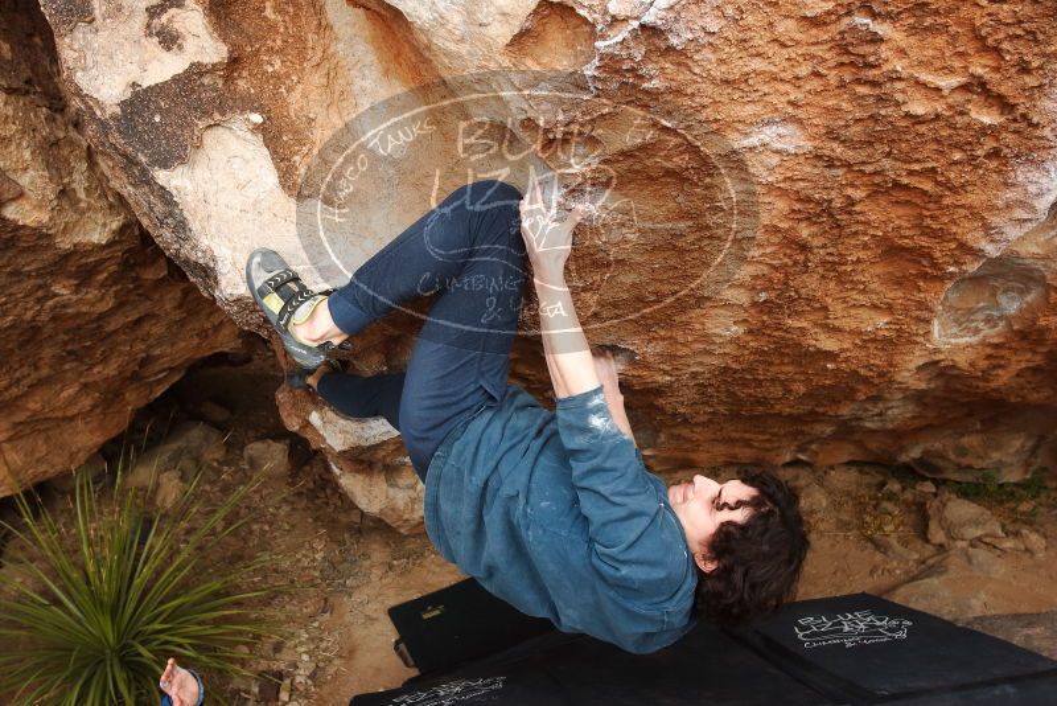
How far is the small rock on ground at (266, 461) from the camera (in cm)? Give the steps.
Opposite edges: (243, 458), (289, 458)
Actual size ≈ 18.2 cm
Size in the image = 289 − 243 = 46 px
Focal length ≈ 850 px
Distance from the camera = focal length × actual size / size in the image = 850 × 18.2 / 46 = 336.3 cm
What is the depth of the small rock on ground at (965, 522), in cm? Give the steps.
Opposite edges: (926, 526), (1002, 526)
Actual size ≈ 29.0 cm
Size in the image = 1002 − 926 = 76 px
Distance from the camera = focal length × actual size / size in the image = 850 × 29.0 / 76 = 324.3 cm
